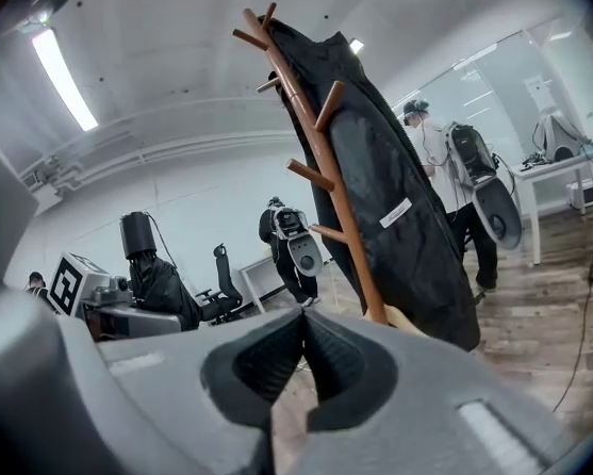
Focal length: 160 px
the spot at pixel (180, 194) minus the spot at pixel (335, 305) depth: 58 cm
the spot at pixel (215, 193) minus the spot at pixel (349, 212) depth: 235 cm
the spot at pixel (306, 281) minus the spot at pixel (424, 173) depth: 167 cm
depth to the spot at pixel (226, 151): 280 cm
Euclidean the spot at pixel (226, 151)–the spot at pixel (306, 281): 283 cm
